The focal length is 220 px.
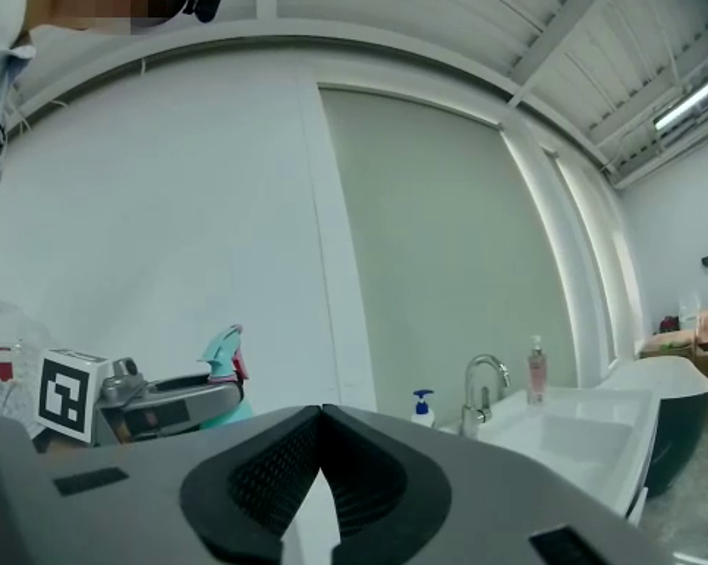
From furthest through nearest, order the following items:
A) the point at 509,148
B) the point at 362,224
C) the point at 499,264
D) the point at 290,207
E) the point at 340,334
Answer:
1. the point at 509,148
2. the point at 499,264
3. the point at 362,224
4. the point at 290,207
5. the point at 340,334

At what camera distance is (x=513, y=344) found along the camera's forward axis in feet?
3.152

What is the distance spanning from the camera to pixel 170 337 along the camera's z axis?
438mm

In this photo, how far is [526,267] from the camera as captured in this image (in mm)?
1139

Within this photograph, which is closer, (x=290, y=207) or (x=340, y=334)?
(x=340, y=334)

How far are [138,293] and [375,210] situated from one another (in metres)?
0.892

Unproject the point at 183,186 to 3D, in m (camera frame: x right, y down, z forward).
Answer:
(-0.522, -0.314, 0.549)

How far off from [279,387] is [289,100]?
1.063 m

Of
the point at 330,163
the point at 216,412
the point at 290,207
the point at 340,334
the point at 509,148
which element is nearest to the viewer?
the point at 216,412

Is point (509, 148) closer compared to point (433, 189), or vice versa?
point (433, 189)

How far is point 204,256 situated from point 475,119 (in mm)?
2032

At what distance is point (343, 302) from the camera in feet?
1.910

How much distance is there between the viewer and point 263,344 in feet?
1.645

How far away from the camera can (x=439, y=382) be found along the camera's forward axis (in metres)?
0.784

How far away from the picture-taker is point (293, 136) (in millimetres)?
701

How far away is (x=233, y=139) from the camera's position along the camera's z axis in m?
0.640

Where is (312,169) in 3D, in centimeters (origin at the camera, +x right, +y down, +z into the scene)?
(-12.6, -37.4, 67.8)

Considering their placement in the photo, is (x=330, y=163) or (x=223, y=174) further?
(x=330, y=163)

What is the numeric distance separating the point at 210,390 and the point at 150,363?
18.34 inches

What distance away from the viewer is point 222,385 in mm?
175

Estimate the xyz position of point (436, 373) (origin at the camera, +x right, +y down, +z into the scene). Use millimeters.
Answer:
(320, 344, 794)

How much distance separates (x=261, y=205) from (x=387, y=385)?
2.347 ft

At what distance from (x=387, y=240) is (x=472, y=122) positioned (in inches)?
57.16
